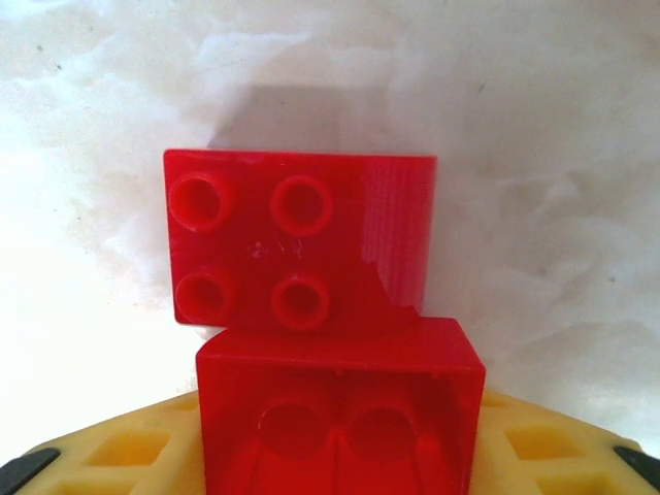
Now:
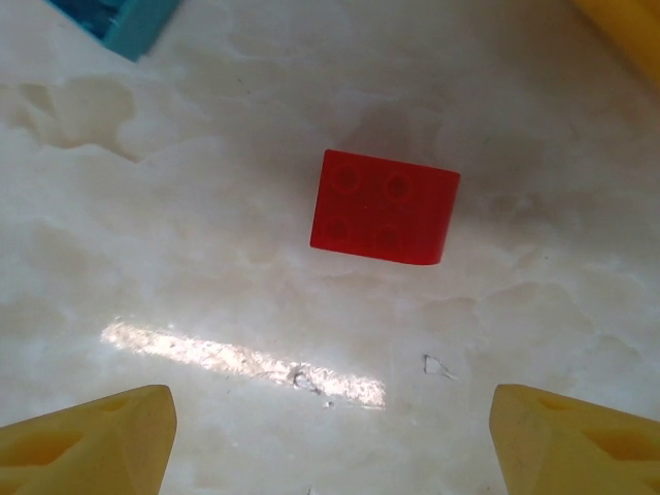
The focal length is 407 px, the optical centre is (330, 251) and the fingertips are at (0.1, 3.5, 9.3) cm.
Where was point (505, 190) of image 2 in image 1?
[526, 172]
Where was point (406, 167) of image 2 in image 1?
[315, 163]
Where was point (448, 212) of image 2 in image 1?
[421, 229]
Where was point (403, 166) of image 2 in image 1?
[309, 162]
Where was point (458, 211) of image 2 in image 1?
[442, 221]
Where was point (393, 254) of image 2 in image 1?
[315, 325]
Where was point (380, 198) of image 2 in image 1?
[271, 229]
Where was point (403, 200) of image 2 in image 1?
[315, 228]
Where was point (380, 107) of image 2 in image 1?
[281, 58]
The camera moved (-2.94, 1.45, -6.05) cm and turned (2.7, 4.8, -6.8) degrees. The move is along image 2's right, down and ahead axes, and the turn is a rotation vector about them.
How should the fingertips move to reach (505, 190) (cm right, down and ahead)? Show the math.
Same point in image 1: (526, 172)
Lens distortion: small
Corrected for the turn = (526, 172) rotated by (-2.7, -4.8, 6.8) degrees = (491, 215)
Disparity in y = 215 - 190 = 25 px
Pixels from centre = 215 - 251 = -36 px
Depth = (focal length × move down - pixels from centre × move ahead) / disparity = (407 × 1.45 - (-36) × (-6.05)) / 25 = (590.15 - 217.8) / 25 = 372.35 / 25 = 14.9 cm
Right of the camera = (x - centre x) × depth / focal length = (505 - 330) × 14.9 / 407 = 6.4 cm
Down from the camera = (y - centre y) × depth / focal length = (190 - 251) × 14.9 / 407 = -2.2 cm
Offset = (right, down, depth) - fingertips = (6.4, -2.2, 14.9) - (0.1, 3.5, 9.3) = (6.3, -5.7, 5.6) cm
Between the fingers? no
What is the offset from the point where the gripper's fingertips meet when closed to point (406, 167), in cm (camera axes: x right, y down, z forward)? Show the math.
Same point in image 1: (315, 163)
Lens distortion: small
Corrected for the turn = (315, 163) rotated by (-2.7, -4.8, 6.8) degrees = (290, 179)
Disparity in x = 290 - 406 = -116 px
Pixels from centre = 290 - 330 = -40 px
Depth = (focal length × move right - pixels from centre × move ahead) / disparity = (407 × (-2.94) - (-40) × (-6.05)) / (-116) = (-1196.58 - 242) / (-116) = -1438.58 / (-116) = 12.4 cm
Right of the camera = (x - centre x) × depth / focal length = (406 - 330) × 12.4 / 407 = 2.3 cm
Down from the camera = (y - centre y) × depth / focal length = (167 - 251) × 12.4 / 407 = -2.6 cm
Offset = (right, down, depth) - fingertips = (2.3, -2.6, 12.4) - (0.1, 3.5, 9.3) = (2.2, -6.1, 3.1) cm
Between the fingers? no
